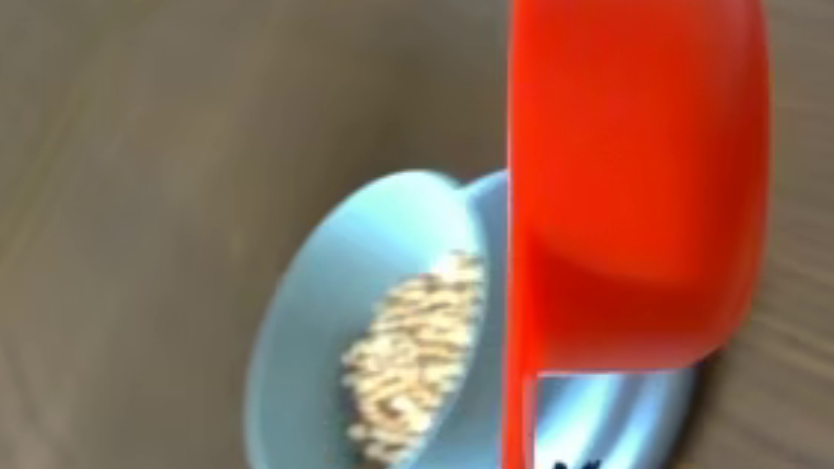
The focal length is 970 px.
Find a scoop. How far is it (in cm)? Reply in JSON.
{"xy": [636, 43], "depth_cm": 9.9}
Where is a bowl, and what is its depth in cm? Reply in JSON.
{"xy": [405, 221], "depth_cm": 36.1}
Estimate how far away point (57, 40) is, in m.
0.976
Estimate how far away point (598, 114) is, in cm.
9.7
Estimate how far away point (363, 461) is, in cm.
35.2
